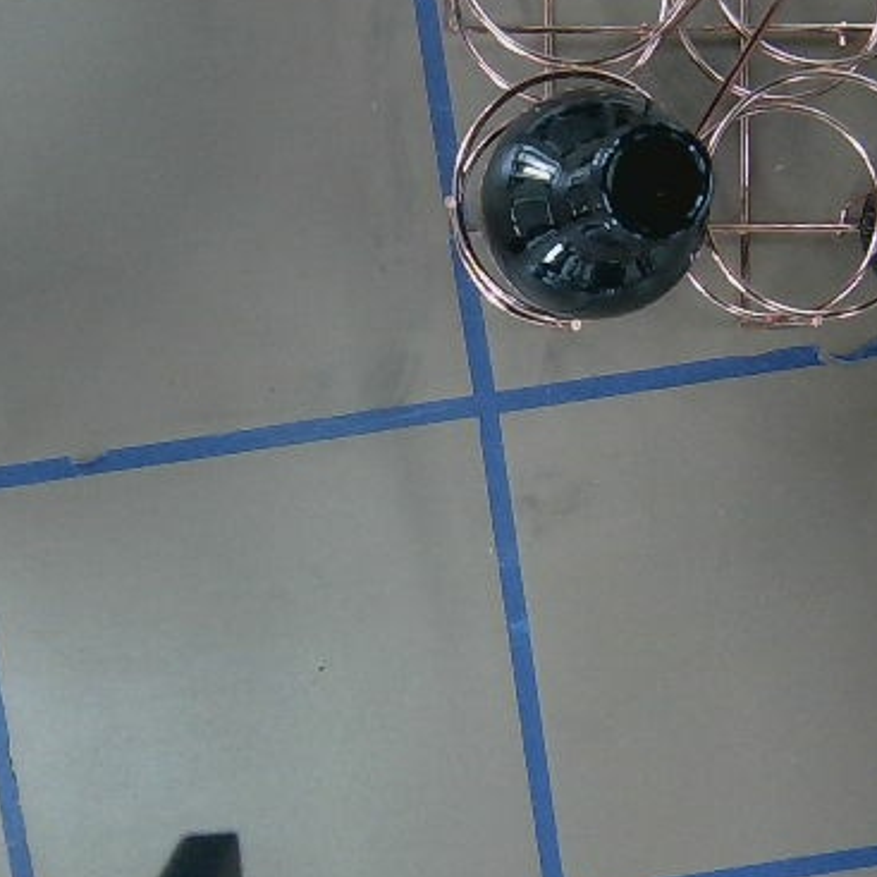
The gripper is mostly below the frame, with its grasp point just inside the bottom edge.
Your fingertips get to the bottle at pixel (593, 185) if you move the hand 12 millimeters right, 106 millimeters up and 111 millimeters forward.
